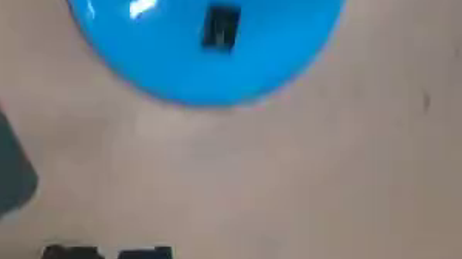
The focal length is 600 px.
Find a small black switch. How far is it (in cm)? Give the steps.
Position in the image: (220, 26)
Opposite edges: (216, 50), (225, 4)
Apparent size = sqrt((225 - 216)^2 + (50 - 4)^2) = 47 px
Physical size: about 2.0 cm
Distance from the camera = focal length * physical size / apparent size = 600 * 2.0 / 47 = 25.5 cm
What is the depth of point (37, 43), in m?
0.278
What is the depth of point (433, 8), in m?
0.312
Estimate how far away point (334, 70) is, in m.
0.301
